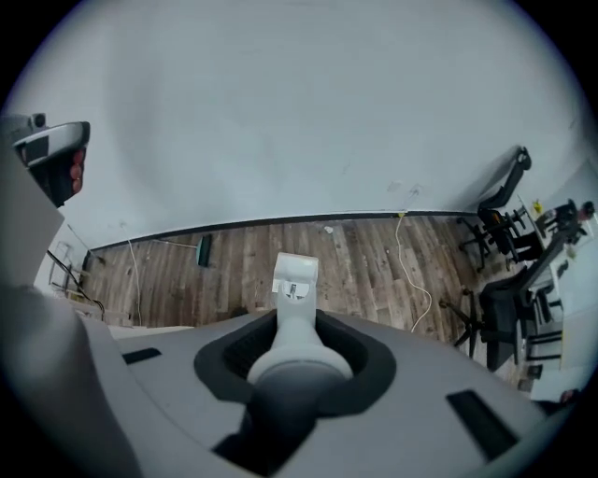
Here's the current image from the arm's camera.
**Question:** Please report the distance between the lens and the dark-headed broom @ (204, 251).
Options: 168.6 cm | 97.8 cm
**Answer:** 97.8 cm

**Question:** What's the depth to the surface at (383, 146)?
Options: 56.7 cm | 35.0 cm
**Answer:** 56.7 cm

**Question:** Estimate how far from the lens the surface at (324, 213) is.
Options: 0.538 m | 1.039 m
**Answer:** 1.039 m

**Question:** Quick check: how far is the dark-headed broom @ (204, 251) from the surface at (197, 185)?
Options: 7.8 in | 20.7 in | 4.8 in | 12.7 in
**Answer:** 20.7 in

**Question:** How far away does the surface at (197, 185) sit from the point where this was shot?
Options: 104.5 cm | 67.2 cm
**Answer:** 67.2 cm

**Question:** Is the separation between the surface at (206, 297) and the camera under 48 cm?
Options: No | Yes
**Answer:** No

